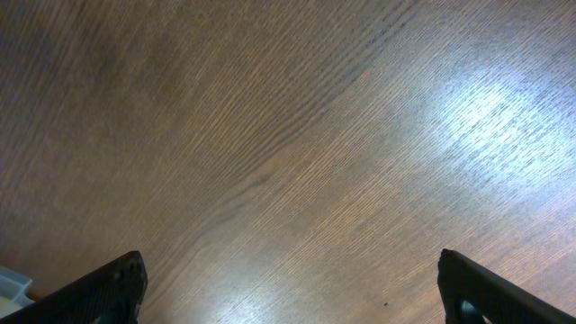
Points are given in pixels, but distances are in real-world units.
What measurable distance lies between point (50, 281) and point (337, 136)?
345mm

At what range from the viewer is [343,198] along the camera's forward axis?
268 mm

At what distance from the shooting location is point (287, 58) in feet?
0.721

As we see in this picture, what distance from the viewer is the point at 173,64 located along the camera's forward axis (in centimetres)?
22.3

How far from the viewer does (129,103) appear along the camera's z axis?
0.236 metres

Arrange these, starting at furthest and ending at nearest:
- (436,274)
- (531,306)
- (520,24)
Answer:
(436,274) > (520,24) > (531,306)

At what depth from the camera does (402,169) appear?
0.839ft

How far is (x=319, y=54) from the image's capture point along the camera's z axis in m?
0.218

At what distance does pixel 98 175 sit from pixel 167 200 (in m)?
0.065

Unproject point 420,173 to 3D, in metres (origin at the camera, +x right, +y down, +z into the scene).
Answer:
(0.119, 0.011, 0.257)

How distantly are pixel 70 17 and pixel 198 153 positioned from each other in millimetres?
134

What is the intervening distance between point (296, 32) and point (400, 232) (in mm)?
206

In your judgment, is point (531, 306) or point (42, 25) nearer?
point (531, 306)

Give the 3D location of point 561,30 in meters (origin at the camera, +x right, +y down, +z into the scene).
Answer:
(0.198, -0.094, 0.209)

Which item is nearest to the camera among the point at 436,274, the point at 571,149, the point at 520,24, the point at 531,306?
the point at 531,306

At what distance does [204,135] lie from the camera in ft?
0.807

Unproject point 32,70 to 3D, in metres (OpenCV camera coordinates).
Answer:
(-0.198, -0.071, 0.227)

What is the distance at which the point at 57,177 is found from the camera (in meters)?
0.265

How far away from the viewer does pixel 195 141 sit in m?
0.248

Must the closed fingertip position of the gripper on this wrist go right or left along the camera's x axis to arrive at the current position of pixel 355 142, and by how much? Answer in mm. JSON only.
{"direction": "right", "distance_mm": 59}

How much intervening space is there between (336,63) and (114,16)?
0.166 meters

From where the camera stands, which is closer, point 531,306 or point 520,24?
point 531,306

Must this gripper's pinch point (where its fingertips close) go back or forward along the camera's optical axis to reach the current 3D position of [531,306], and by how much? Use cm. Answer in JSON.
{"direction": "back", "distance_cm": 3.3}

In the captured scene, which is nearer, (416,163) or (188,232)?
(416,163)

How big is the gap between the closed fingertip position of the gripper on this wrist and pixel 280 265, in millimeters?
221

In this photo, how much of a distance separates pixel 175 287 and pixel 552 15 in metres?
0.409

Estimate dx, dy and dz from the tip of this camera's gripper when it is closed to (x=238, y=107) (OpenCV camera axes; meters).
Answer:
(-0.038, -0.078, 0.141)
